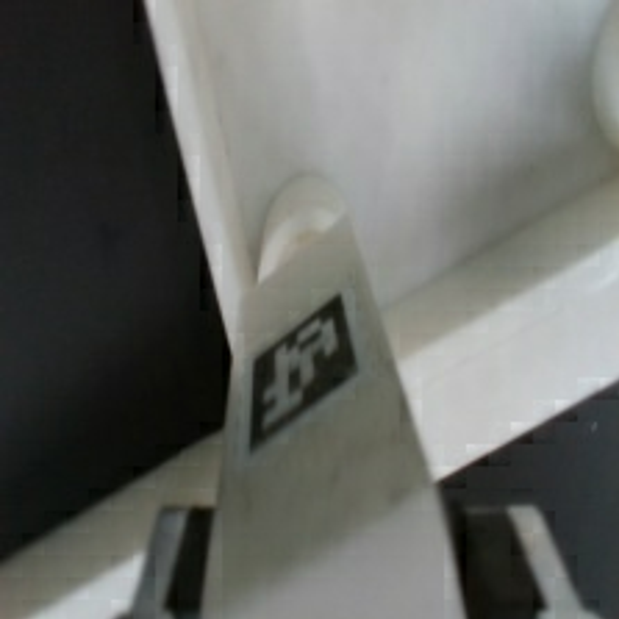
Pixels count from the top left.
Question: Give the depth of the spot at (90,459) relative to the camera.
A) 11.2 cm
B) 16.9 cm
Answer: B

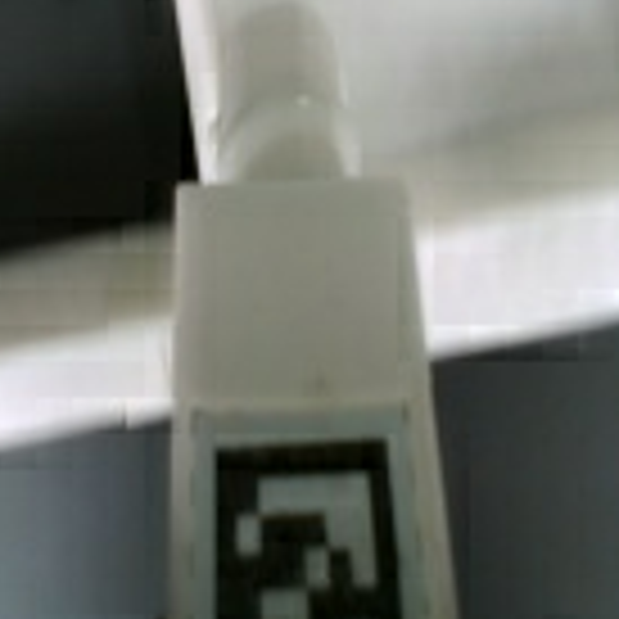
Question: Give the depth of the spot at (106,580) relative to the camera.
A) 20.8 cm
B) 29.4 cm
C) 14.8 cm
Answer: B

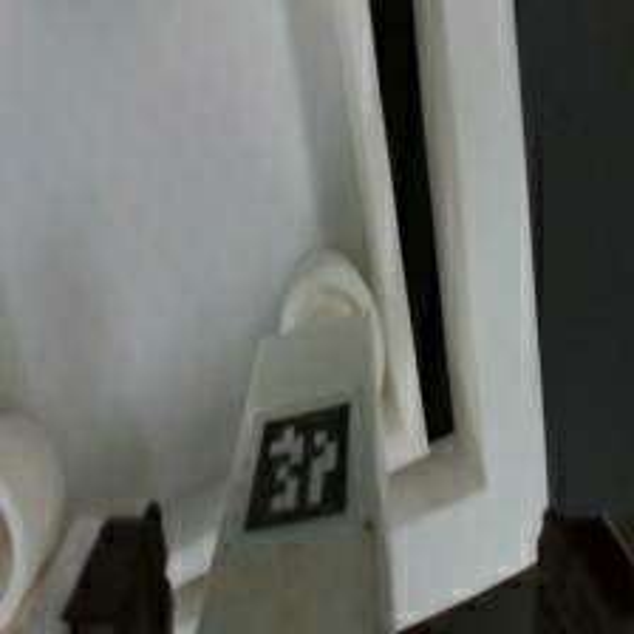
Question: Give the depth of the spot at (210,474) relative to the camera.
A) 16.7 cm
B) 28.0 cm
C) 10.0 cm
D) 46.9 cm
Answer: A

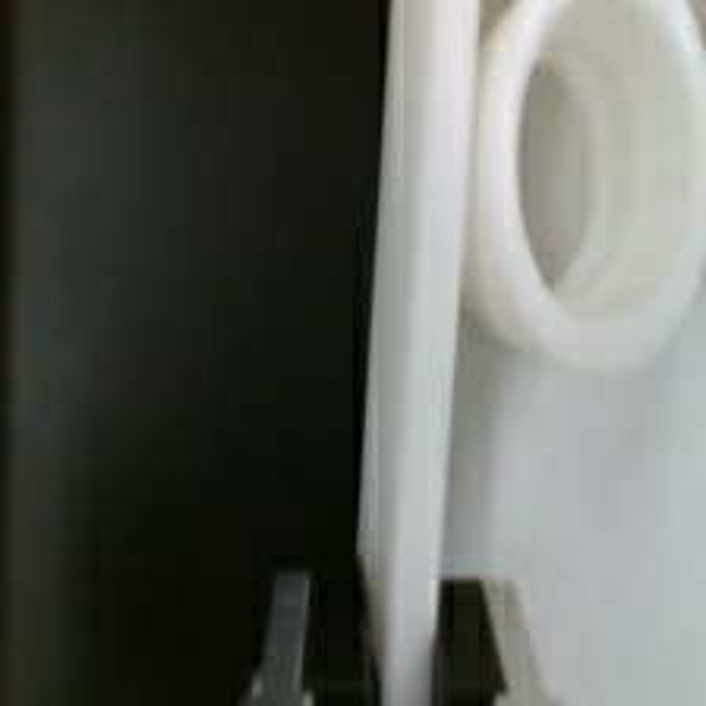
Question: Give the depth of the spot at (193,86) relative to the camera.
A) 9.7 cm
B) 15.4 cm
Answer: A

